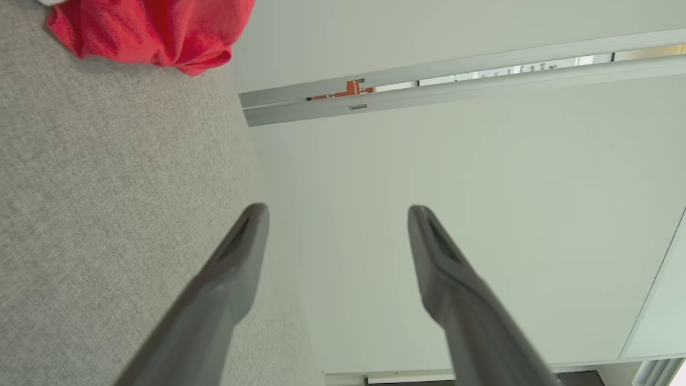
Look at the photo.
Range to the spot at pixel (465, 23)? 64.7 centimeters.
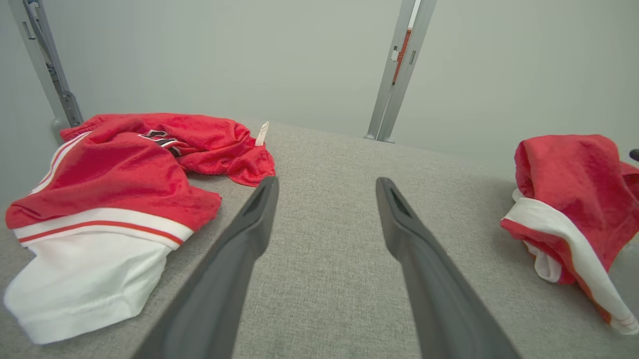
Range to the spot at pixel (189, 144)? 27.4 centimeters.
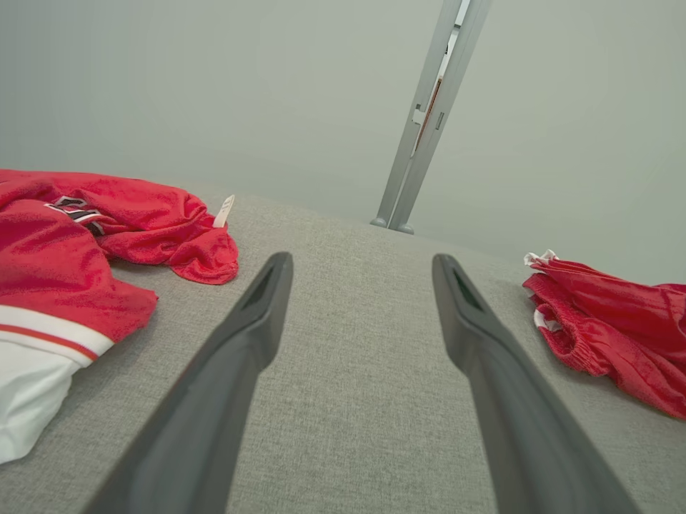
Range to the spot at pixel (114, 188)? 30.4 centimeters.
